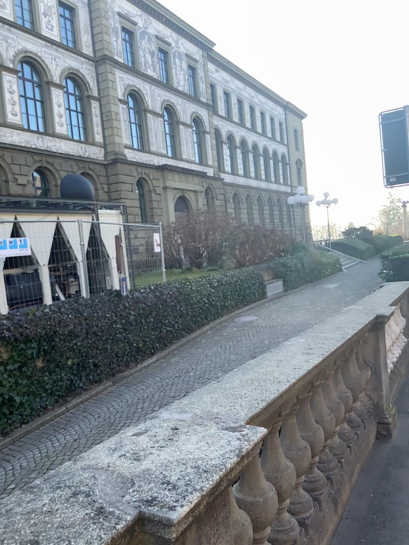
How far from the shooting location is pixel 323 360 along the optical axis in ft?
7.30

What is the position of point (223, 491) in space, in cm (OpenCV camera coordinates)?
(6, 65, 131)

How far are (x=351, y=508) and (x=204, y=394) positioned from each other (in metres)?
1.75

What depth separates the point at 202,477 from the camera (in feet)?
3.53

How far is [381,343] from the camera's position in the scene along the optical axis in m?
3.91

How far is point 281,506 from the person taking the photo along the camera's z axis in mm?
2098

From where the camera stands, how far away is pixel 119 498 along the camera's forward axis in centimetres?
100

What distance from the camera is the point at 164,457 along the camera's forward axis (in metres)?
1.17

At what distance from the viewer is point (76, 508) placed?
96 centimetres

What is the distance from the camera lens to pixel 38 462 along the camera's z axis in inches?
48.5

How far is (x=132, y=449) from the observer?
124 centimetres

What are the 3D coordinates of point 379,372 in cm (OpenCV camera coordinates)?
(149, 90, 386)

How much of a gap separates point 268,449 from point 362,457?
1.59m

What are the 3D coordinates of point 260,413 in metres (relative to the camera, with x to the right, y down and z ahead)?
(0.22, 0.57, 1.76)
